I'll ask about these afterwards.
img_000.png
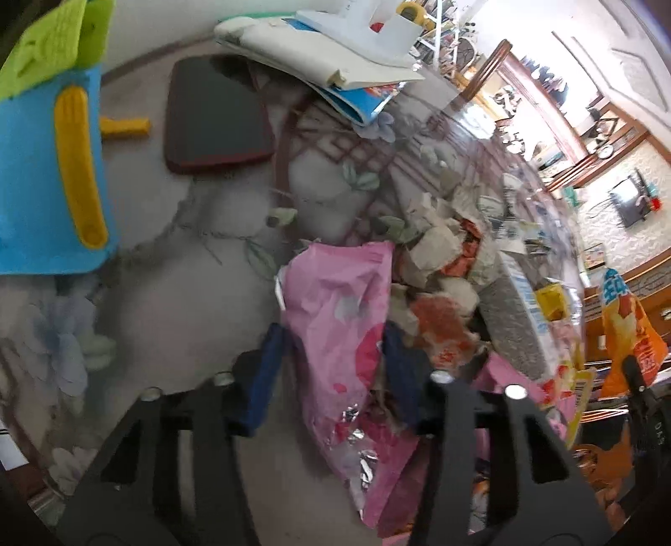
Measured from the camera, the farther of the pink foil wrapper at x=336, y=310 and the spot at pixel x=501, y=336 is the spot at pixel x=501, y=336.
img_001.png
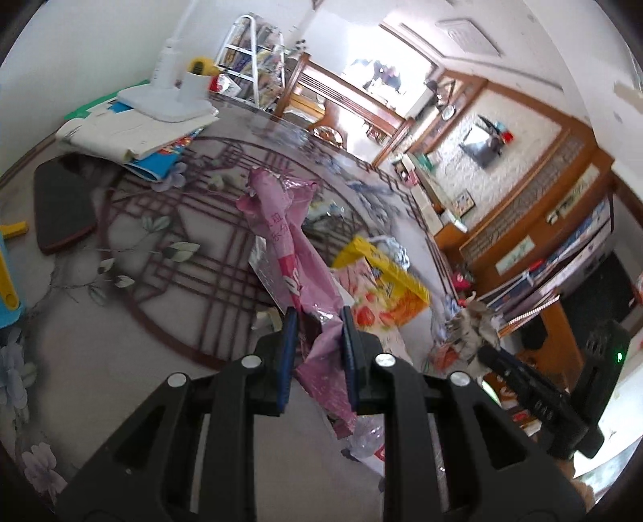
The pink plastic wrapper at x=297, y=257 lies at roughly 12 cm from the camera.
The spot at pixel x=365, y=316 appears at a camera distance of 25 cm.
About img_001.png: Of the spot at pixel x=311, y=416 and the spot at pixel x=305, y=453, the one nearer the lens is the spot at pixel x=305, y=453.
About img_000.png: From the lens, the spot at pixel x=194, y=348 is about 12 cm away.
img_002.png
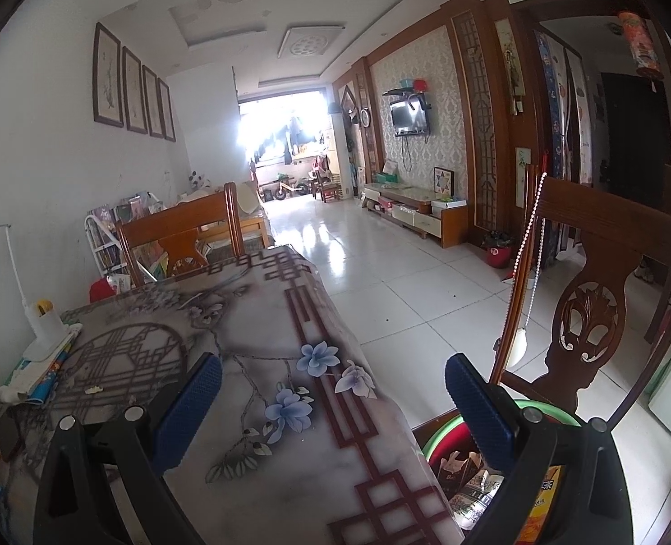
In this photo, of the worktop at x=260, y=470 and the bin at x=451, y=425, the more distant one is the bin.
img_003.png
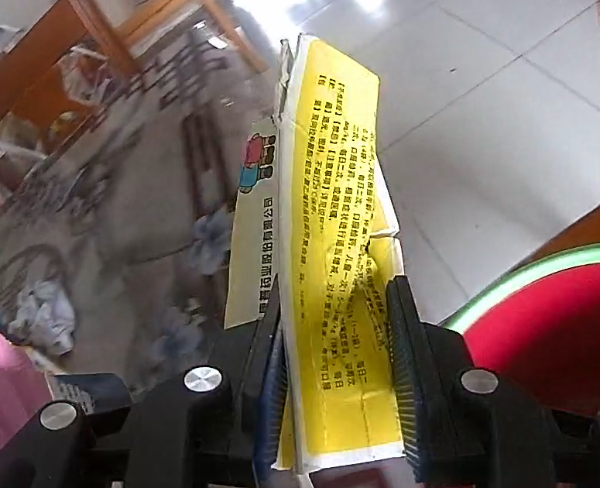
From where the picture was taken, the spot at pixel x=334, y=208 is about 12 cm away.
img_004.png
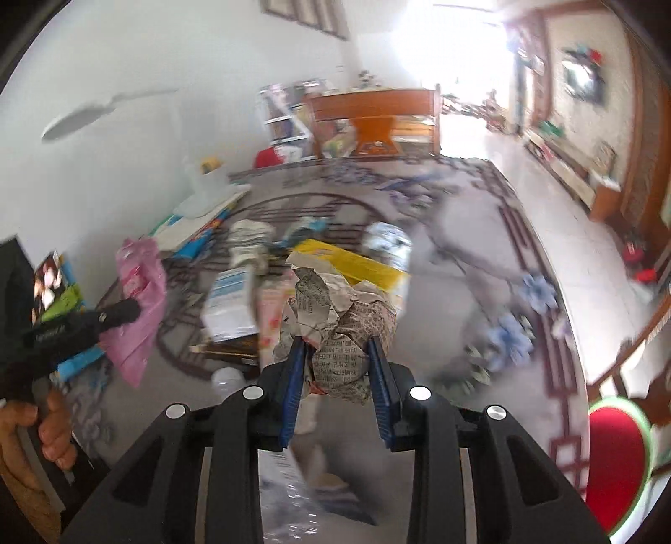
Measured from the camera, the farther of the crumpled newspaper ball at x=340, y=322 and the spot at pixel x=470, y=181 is the spot at pixel x=470, y=181.
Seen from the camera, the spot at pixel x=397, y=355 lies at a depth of 24 cm.
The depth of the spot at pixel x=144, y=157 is 52 cm.
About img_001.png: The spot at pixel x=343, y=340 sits 10 cm from the camera.
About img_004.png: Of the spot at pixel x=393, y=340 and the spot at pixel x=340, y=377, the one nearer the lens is the spot at pixel x=340, y=377.
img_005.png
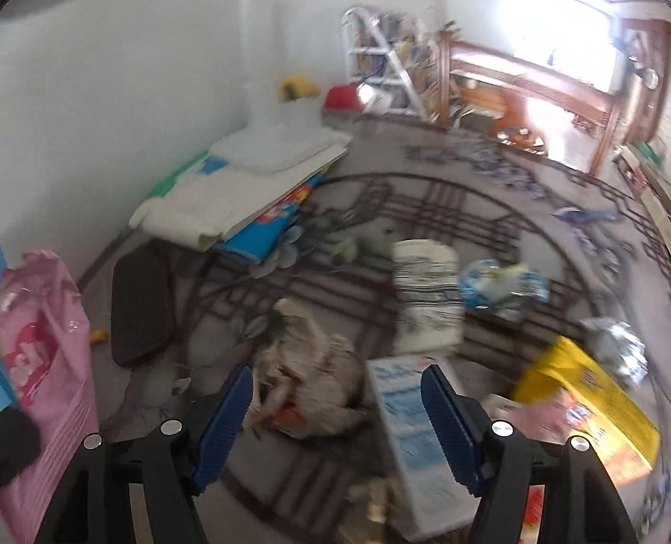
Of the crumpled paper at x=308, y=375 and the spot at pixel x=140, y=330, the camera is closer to the crumpled paper at x=308, y=375.
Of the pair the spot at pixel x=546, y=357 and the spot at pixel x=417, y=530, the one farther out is the spot at pixel x=546, y=357.
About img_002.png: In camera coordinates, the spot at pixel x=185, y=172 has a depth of 302 cm.
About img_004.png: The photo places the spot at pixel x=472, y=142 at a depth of 291 cm.
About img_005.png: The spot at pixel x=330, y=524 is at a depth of 14 cm.
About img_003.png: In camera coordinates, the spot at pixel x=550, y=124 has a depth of 113 cm.
